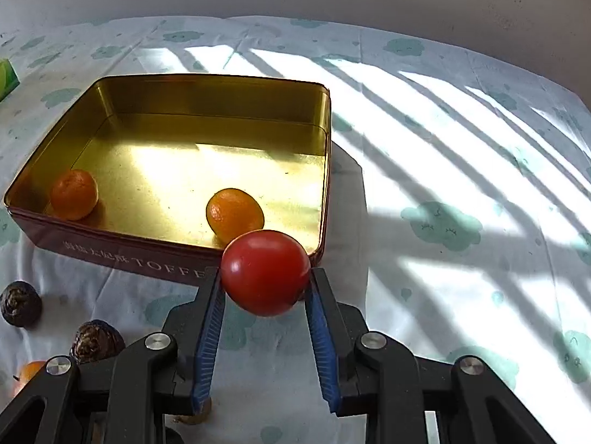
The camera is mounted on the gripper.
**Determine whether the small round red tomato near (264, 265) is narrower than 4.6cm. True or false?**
true

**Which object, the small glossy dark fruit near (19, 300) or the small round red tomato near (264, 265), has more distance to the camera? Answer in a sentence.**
Comparing how far the small glossy dark fruit near (19, 300) and the small round red tomato near (264, 265) are from the camera, the farther is the small glossy dark fruit.

